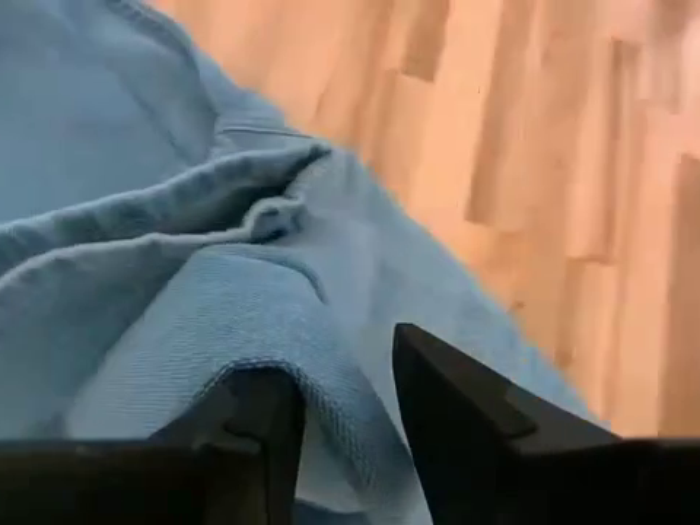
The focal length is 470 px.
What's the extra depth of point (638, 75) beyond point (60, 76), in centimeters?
11.9
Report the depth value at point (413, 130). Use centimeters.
38.4
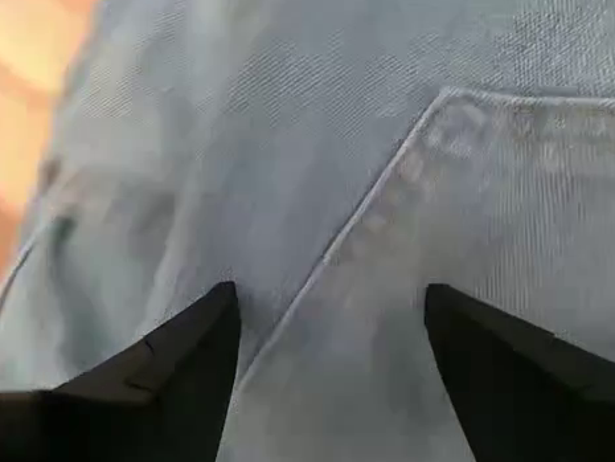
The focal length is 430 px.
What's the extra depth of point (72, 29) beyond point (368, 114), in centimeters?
3.3
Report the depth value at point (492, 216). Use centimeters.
10.5
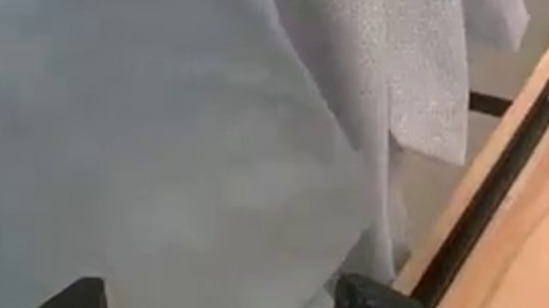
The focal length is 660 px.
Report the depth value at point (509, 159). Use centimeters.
70.0
